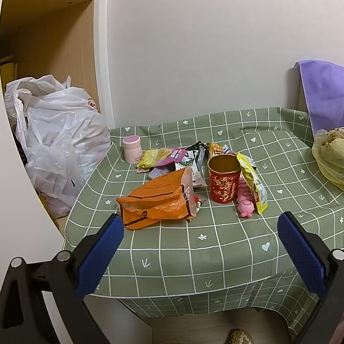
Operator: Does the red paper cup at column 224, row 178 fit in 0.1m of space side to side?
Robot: yep
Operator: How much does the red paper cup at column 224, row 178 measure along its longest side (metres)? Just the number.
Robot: 0.097
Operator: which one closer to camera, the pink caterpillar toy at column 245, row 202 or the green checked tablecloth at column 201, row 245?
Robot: green checked tablecloth
